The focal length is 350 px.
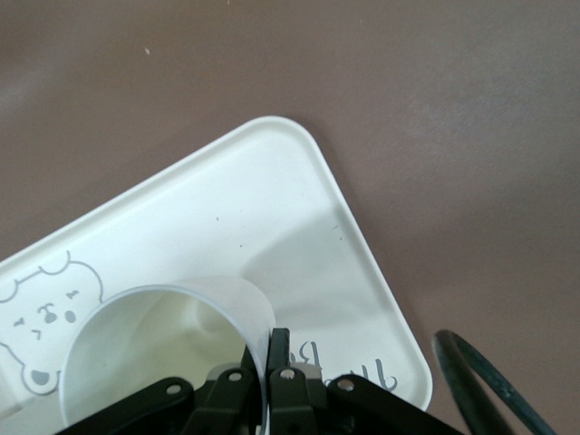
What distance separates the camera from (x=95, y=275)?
25.7cm

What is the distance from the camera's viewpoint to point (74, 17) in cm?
24.6

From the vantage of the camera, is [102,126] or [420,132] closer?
[420,132]

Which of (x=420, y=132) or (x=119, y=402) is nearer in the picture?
(x=119, y=402)

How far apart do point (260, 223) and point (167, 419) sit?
146 millimetres

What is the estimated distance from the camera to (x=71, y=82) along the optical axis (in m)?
0.25

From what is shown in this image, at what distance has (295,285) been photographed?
0.24 metres

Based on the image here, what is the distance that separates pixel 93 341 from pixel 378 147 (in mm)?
187

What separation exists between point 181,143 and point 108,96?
64mm

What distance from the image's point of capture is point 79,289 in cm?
25.9

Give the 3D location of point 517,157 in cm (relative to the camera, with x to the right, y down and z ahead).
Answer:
(14.0, -3.8, 21.6)

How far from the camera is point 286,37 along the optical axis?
0.751ft

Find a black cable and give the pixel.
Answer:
[463, 378]

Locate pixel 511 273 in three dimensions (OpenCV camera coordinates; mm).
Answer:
(140, 35, 221)

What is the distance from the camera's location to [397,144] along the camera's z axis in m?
0.23

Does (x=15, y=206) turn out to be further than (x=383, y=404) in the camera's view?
Yes

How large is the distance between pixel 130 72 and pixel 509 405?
13.32 inches

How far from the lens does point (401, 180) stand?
22.6cm
